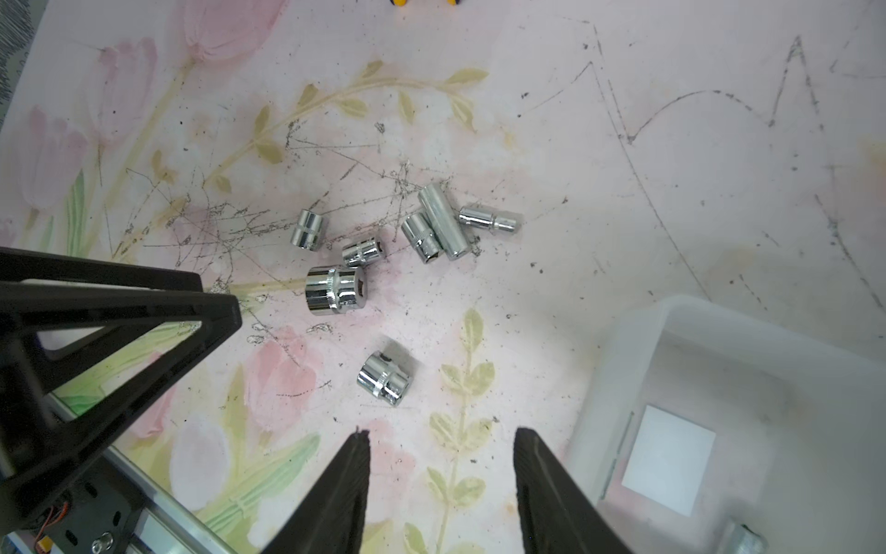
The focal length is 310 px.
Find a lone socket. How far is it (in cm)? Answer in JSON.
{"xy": [384, 379], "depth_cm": 19.5}
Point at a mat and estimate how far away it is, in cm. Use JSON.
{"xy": [623, 143], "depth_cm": 19.4}
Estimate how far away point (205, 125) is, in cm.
27.3
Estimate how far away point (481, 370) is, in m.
0.20
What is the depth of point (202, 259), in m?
0.26
